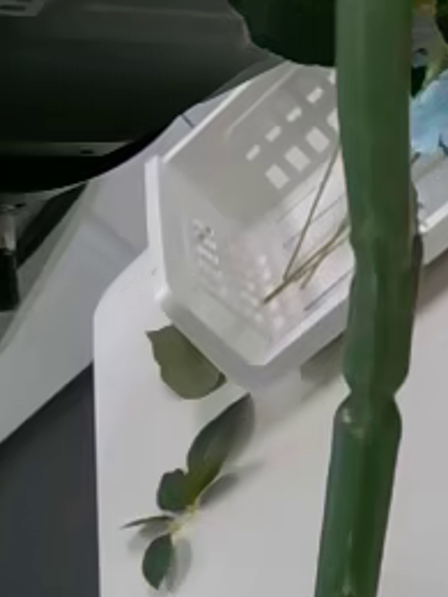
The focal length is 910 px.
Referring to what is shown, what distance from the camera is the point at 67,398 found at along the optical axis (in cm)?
291.7

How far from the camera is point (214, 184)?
84.4 centimetres

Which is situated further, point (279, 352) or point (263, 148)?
point (263, 148)

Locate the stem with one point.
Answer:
(368, 301)

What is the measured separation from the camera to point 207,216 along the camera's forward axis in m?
0.82

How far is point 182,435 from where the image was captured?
73.6 cm

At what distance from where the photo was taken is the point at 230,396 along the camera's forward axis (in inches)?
28.32

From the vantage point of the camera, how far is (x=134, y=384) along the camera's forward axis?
0.85m

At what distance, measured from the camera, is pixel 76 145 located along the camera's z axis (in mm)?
141

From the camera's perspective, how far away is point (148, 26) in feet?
0.34

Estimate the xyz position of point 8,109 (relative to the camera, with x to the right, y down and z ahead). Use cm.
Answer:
(-2.8, -2.5, 12.4)

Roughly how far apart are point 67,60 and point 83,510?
2.40 m

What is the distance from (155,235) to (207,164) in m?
0.15

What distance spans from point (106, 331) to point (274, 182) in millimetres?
263

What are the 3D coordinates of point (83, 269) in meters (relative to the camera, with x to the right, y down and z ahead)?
(-0.398, -0.079, 2.643)

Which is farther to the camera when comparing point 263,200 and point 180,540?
point 263,200

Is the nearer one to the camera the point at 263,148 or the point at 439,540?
the point at 439,540

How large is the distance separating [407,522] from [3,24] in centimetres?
44.6
